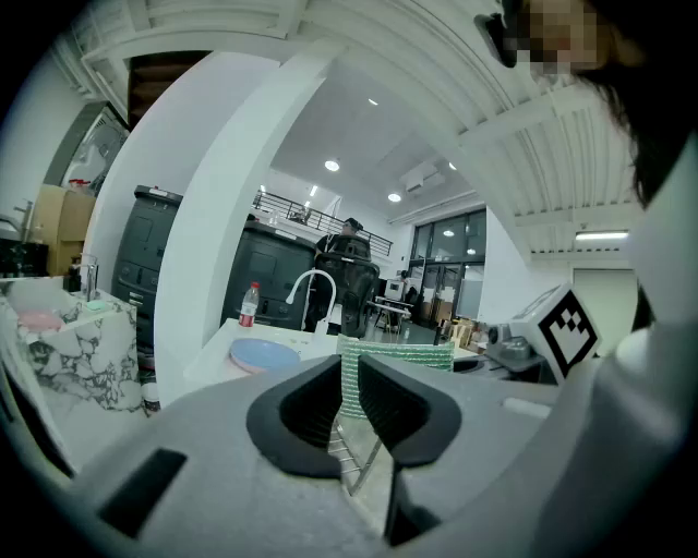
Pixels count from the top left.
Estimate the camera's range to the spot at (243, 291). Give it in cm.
around 88.8 centimetres
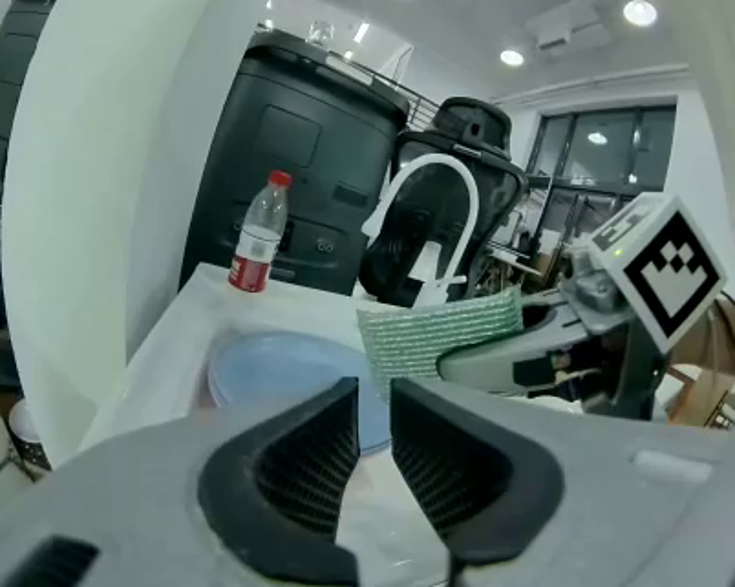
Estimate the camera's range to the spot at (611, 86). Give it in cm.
around 329.1 centimetres
